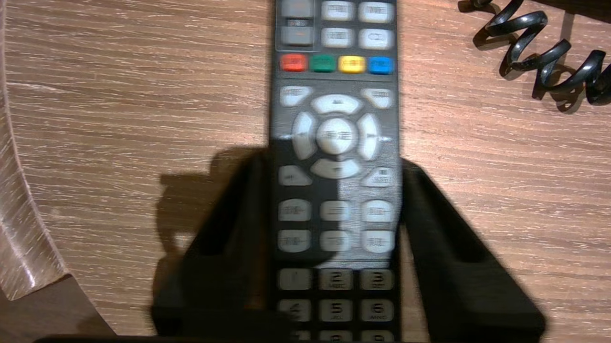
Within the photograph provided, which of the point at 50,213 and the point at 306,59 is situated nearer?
the point at 306,59

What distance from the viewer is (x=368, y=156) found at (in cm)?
9.0

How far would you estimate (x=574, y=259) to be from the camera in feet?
0.467

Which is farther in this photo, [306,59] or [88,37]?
[88,37]

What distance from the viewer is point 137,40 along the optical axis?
13.0 cm

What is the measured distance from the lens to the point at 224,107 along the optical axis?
13.1 centimetres

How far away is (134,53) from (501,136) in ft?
0.535

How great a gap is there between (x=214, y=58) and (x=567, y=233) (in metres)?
0.177

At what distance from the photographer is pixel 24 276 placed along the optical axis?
120 mm

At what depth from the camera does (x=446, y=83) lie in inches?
5.36

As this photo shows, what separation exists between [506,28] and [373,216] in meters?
0.098

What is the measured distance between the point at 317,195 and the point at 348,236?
15 millimetres

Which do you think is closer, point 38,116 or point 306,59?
point 306,59

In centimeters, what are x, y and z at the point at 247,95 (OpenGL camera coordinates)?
(-2.4, 3.3, -13.1)

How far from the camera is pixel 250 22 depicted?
13.1 cm

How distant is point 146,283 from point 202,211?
37 mm

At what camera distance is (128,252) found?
0.417 feet

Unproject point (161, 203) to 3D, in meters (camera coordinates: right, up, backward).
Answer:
(-0.059, -0.012, -0.128)

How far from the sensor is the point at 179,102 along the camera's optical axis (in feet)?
0.426

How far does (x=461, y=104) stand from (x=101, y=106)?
0.505 feet

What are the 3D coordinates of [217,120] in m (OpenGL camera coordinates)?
(-0.036, 0.022, -0.131)
